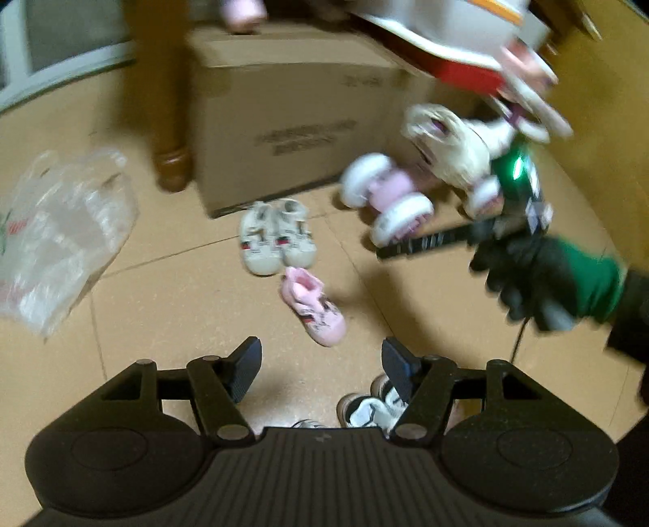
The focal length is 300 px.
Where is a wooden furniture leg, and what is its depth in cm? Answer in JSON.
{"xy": [161, 83], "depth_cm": 34.5}
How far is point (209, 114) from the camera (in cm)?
35.9
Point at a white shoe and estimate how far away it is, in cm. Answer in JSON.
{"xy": [258, 231], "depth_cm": 51.9}
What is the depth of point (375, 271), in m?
0.591
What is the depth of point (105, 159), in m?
0.445
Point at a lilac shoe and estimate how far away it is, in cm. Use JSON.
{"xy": [321, 317], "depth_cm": 46.8}
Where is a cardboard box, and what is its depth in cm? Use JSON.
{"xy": [289, 103], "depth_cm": 41.5}
